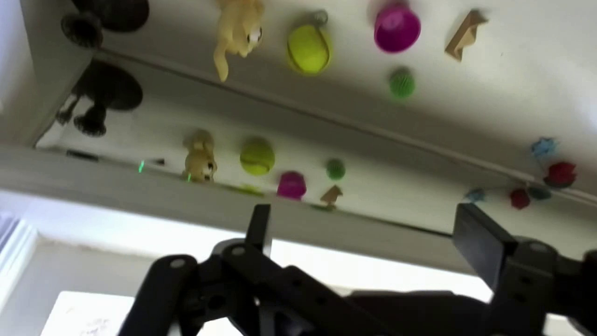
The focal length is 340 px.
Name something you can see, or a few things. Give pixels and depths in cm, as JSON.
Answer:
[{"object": "tennis ball", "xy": [308, 50], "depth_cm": 43.5}, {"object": "green spiky ball", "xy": [401, 83], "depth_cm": 52.3}, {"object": "magenta bowl", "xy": [397, 30], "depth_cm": 44.5}, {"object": "cream toy bunny", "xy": [240, 27], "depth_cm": 36.8}]

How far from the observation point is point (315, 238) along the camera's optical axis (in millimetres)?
379

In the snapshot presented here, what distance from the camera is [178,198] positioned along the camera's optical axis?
344 mm

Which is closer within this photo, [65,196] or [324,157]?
[65,196]

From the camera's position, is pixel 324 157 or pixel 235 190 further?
pixel 324 157

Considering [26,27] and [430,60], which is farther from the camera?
[430,60]

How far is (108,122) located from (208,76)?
0.202 metres

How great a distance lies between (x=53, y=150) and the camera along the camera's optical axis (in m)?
0.389

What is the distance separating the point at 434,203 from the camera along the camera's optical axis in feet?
2.566

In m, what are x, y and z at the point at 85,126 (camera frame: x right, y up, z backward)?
(-0.310, 0.064, -0.492)

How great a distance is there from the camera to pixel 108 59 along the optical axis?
1.625 ft

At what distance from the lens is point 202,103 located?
1.843 feet

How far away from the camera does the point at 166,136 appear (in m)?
0.608

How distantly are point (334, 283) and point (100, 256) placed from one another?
10.84 inches

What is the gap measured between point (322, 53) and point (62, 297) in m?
0.385

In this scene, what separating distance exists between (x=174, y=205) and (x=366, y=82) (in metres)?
0.350

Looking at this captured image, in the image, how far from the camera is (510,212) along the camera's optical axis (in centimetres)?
82.0

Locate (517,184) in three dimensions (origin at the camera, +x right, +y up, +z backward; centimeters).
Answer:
(47.4, -3.1, -74.8)
